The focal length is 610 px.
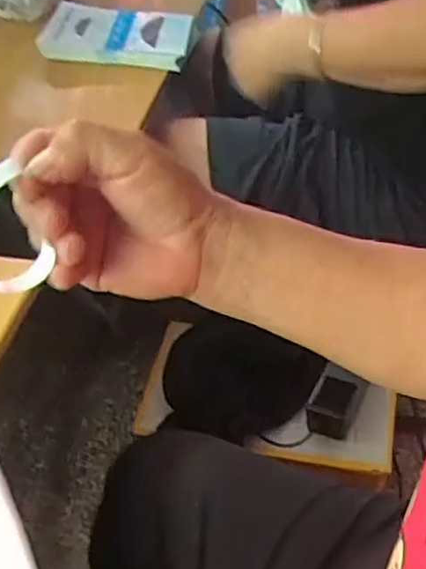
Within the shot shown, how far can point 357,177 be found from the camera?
0.91 m

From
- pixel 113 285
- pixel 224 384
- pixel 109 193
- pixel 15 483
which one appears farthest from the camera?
pixel 15 483

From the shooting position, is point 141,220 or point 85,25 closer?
point 141,220

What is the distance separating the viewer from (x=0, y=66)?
3.413ft

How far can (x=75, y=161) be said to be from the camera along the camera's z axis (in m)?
0.27

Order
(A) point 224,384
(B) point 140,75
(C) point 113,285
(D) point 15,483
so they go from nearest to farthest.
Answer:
1. (C) point 113,285
2. (A) point 224,384
3. (B) point 140,75
4. (D) point 15,483

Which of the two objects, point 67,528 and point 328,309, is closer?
point 328,309

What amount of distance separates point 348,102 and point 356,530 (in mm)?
556

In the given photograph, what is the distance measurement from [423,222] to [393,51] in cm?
38.5

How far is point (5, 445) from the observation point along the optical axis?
3.330ft

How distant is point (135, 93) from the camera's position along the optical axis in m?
0.89

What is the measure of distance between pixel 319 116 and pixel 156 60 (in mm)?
223

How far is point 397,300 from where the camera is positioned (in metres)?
0.31

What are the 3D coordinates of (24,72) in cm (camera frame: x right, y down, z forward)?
(-29.3, -32.1, 104.3)

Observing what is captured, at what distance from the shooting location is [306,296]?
30.9 centimetres

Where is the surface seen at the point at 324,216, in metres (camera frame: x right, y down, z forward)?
(0.170, -0.097, 0.949)

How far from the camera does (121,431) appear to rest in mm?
1048

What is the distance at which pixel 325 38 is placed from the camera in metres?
0.64

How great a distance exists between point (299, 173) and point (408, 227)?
0.23m

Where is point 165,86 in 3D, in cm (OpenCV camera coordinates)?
(-6.4, -26.3, 90.3)

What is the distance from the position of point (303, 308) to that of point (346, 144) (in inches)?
23.42

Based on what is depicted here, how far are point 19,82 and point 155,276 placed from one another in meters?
0.87

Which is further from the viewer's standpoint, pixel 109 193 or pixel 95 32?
pixel 95 32
